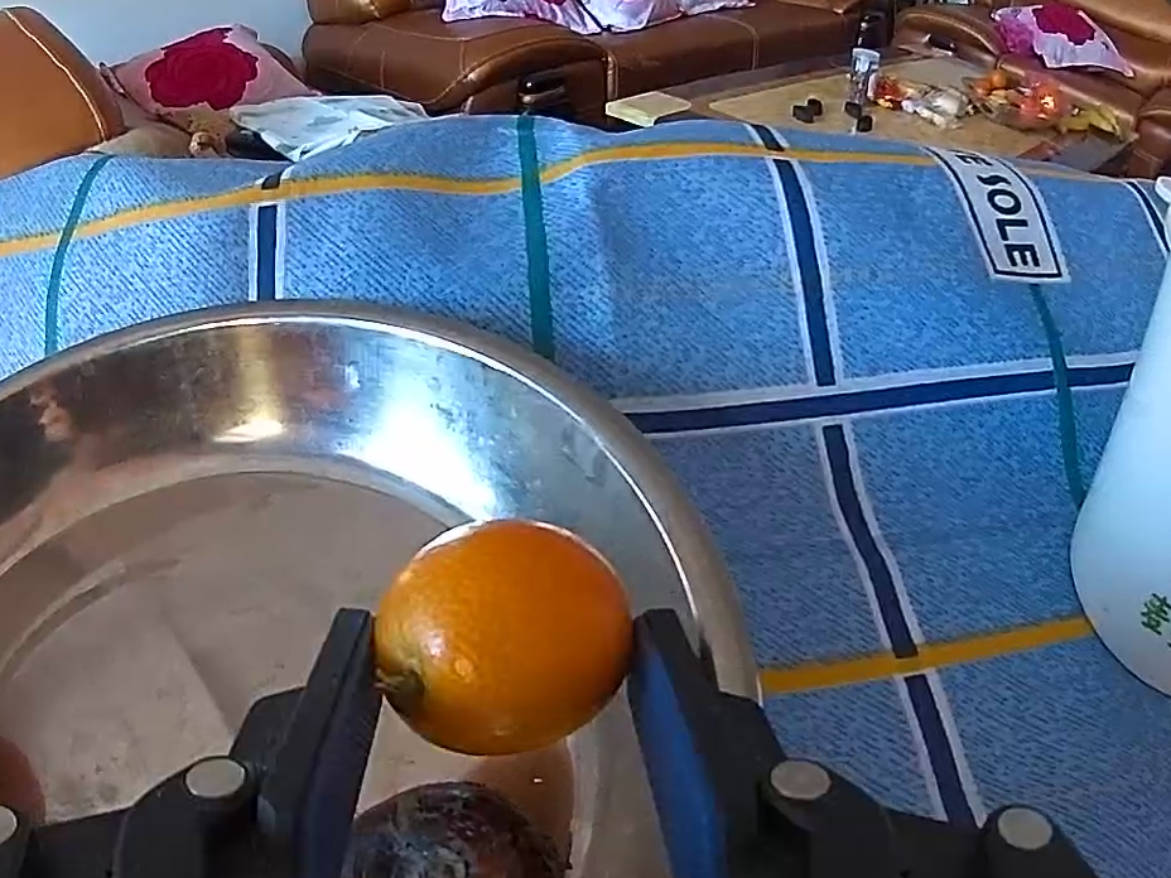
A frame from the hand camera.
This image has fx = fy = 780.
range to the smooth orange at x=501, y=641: 100mm.
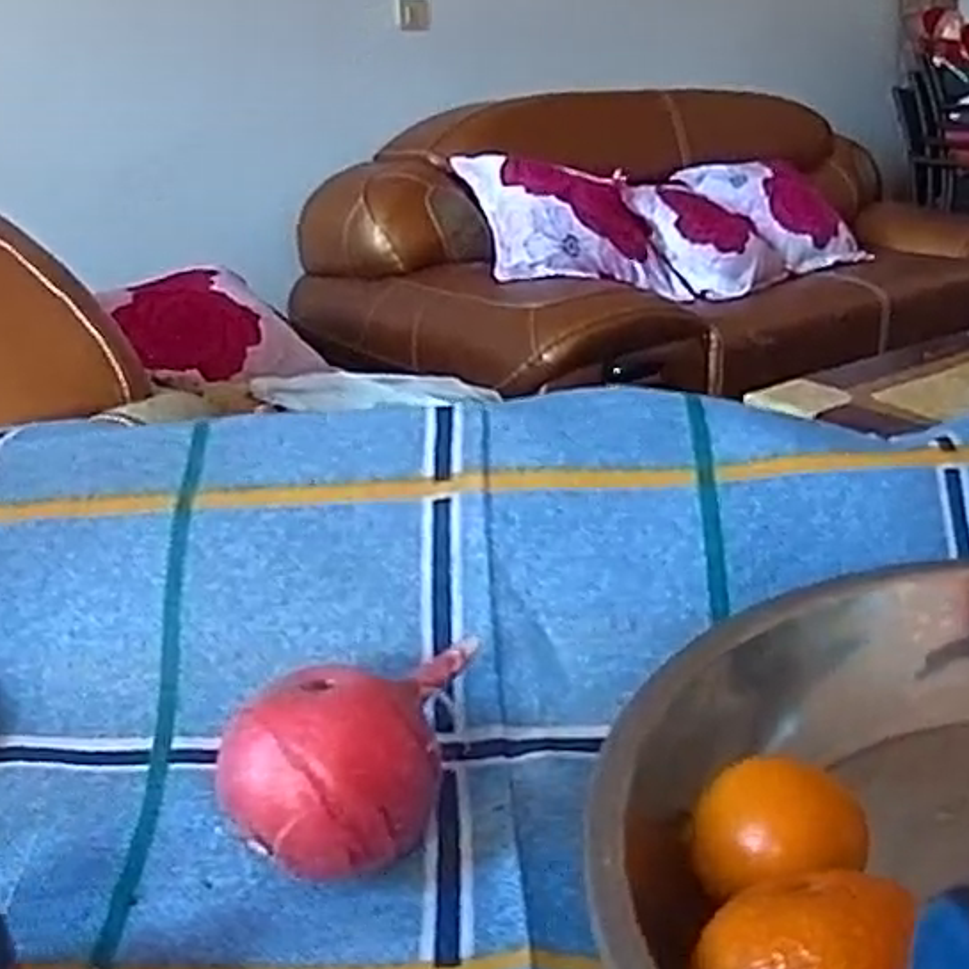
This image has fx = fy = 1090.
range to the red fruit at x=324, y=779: 225mm.
